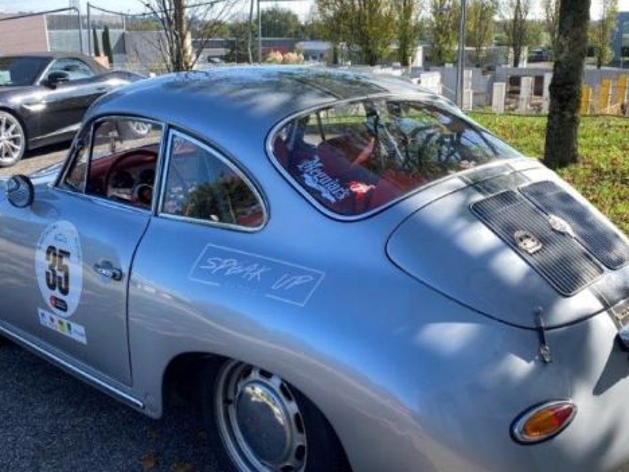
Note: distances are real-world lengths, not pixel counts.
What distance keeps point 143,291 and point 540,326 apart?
1.54m

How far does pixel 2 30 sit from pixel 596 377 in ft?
129

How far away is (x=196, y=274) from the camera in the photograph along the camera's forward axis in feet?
8.97

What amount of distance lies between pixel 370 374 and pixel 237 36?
15.5 metres

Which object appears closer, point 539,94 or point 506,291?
point 506,291

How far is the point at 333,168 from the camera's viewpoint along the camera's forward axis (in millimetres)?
2794

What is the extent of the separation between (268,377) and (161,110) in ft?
4.27

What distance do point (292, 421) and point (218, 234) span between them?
768 mm

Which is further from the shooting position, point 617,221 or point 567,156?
point 567,156

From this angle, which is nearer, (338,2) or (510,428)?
(510,428)

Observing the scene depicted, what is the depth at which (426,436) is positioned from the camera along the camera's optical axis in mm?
2092

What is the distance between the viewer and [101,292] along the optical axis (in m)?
3.11

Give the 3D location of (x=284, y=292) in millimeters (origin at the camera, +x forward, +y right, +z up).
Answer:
(2470, -102, -193)

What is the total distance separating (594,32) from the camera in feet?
138

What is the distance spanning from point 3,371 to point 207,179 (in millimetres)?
1995

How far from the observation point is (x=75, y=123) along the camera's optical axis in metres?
10.6

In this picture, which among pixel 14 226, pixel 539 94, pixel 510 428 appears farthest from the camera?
pixel 539 94

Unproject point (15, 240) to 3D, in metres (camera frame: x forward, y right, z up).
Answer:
(3.68, -1.48, -0.02)

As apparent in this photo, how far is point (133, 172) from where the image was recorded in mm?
3843

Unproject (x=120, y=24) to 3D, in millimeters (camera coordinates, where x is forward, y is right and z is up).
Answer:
(22949, -5986, 6524)

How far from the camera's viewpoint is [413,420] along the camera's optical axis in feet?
6.89

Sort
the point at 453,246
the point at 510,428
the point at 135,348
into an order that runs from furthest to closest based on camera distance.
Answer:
the point at 135,348 > the point at 453,246 > the point at 510,428

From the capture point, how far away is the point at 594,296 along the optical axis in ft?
8.08
